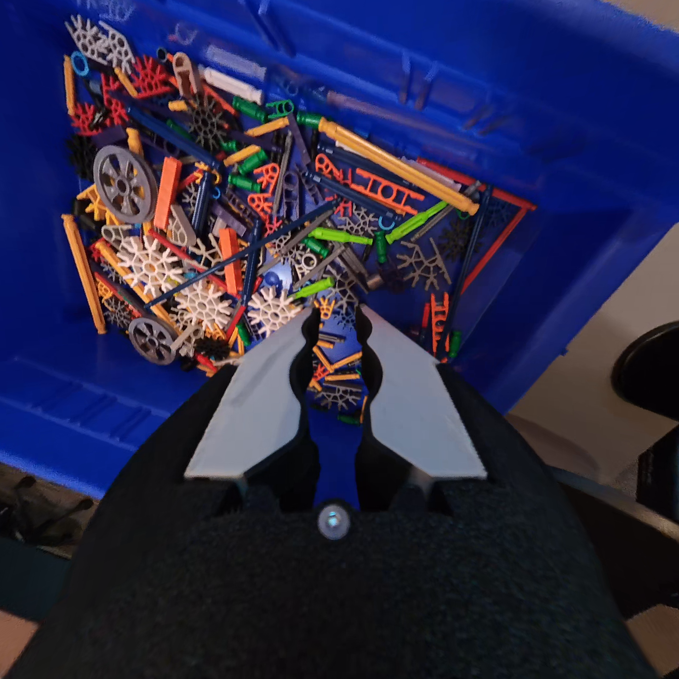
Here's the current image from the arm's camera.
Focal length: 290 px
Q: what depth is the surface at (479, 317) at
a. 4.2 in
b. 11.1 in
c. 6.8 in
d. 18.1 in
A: c
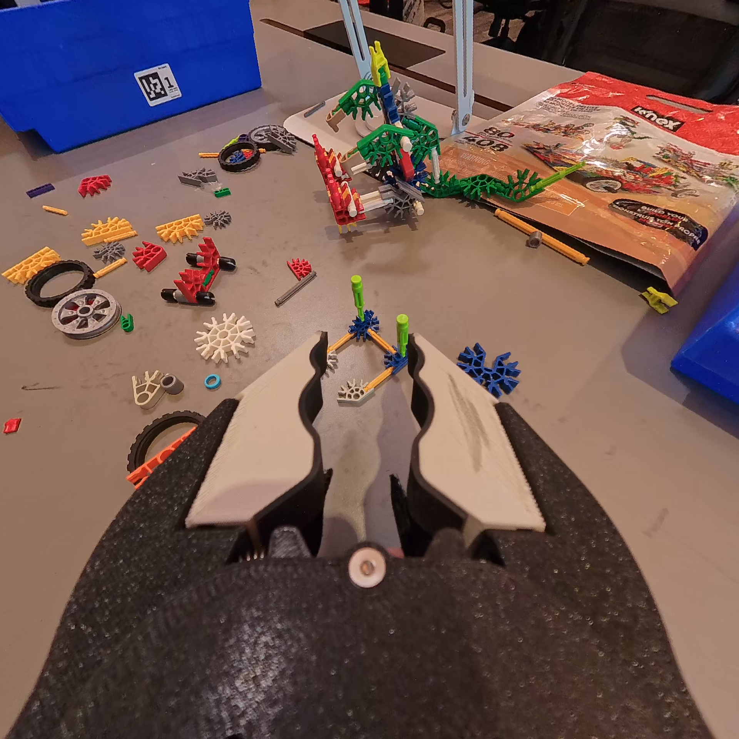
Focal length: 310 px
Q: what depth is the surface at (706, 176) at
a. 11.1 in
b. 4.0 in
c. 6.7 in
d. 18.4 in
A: a
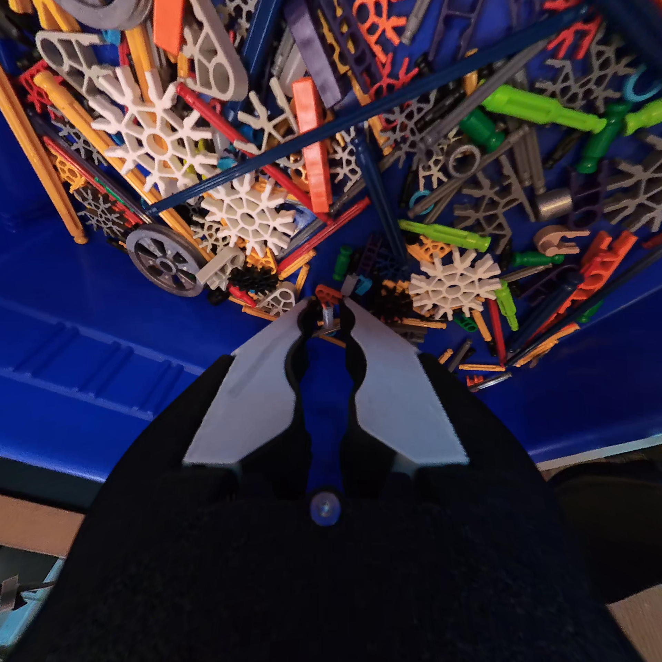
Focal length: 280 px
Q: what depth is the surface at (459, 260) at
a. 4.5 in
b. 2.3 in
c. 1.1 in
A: a
